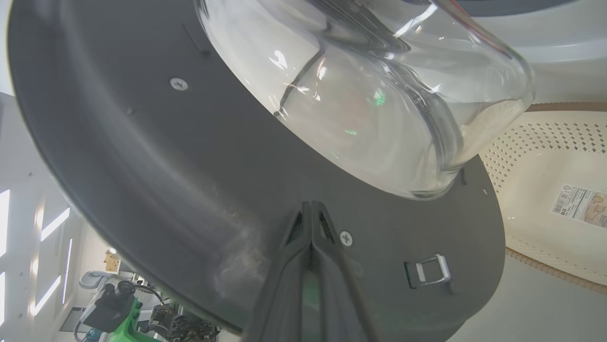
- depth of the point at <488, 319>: 48 centimetres
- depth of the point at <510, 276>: 48 centimetres
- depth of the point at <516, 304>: 45 centimetres
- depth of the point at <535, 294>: 43 centimetres
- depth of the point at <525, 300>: 44 centimetres
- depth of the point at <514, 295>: 46 centimetres
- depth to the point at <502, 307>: 47 centimetres
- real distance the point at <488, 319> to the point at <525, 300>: 9 centimetres
